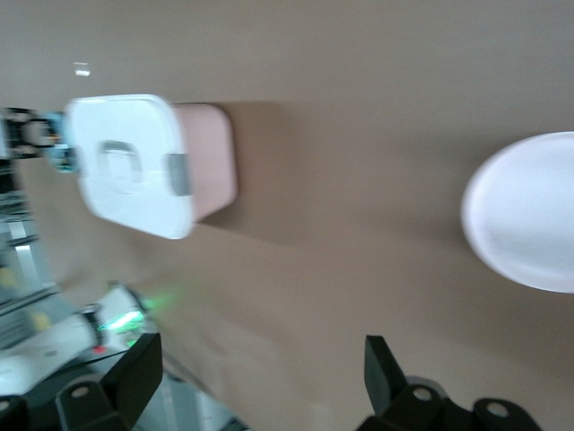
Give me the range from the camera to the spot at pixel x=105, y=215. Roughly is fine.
70 centimetres.

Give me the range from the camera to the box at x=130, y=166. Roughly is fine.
60 centimetres.

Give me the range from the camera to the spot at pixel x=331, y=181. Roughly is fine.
56 centimetres.

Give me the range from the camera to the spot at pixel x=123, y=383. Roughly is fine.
11 centimetres.

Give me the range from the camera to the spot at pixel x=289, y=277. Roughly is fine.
68 centimetres.

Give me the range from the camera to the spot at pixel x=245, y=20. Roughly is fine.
56 centimetres.

